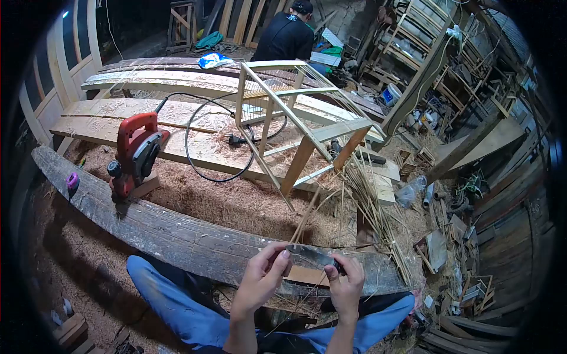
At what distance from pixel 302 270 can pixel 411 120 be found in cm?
290.6

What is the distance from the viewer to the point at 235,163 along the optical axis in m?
0.509

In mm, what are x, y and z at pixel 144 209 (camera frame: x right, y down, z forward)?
(-352, 74, 354)

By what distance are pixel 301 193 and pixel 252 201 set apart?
271 mm

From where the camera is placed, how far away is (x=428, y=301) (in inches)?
36.19

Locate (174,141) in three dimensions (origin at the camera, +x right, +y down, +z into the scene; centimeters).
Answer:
(-35.1, -12.3, 49.6)

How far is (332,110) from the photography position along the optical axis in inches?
30.65

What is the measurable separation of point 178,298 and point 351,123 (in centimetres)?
55.7

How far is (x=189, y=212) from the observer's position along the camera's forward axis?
74.9cm

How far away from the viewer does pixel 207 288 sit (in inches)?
26.97

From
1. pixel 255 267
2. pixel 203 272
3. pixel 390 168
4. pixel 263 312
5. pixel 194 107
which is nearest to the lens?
pixel 255 267

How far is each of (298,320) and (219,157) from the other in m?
0.631

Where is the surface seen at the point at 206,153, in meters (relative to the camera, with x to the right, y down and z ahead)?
(-0.232, -0.078, 0.505)

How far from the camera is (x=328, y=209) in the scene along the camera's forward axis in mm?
1092

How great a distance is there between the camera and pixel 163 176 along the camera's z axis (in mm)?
793

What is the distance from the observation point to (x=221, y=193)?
2.736 ft

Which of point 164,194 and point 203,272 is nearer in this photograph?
point 203,272

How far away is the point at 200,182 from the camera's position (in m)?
0.812

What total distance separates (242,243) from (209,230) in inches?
3.27

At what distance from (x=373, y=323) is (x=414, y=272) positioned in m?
0.229

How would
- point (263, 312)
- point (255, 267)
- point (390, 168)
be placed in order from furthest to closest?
point (390, 168)
point (263, 312)
point (255, 267)

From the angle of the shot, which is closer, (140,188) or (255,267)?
(255,267)
